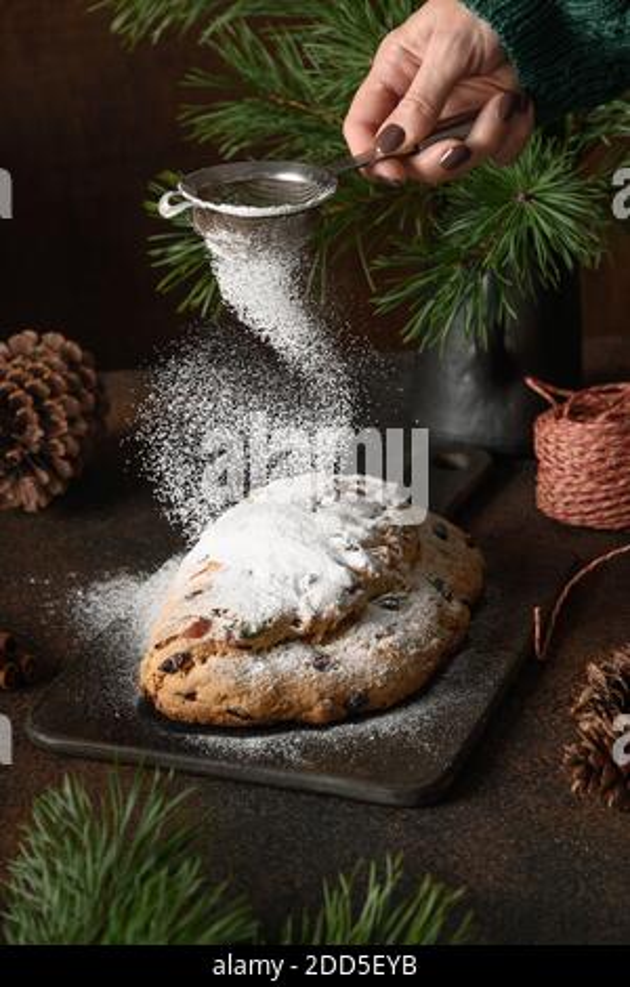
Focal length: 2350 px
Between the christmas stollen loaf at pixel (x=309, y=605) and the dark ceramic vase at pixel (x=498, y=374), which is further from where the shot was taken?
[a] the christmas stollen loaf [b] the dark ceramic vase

[b] the dark ceramic vase

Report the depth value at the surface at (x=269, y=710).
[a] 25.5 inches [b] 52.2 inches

[b] 52.2 inches

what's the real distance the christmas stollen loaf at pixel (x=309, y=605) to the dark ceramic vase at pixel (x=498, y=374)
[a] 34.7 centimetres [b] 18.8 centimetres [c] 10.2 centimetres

[a] 34.7 centimetres

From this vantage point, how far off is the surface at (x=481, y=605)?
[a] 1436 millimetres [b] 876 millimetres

[a] 1436 millimetres

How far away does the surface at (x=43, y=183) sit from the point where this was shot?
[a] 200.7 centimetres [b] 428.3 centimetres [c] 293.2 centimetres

[a] 200.7 centimetres

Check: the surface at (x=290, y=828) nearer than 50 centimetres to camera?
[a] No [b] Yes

[a] No

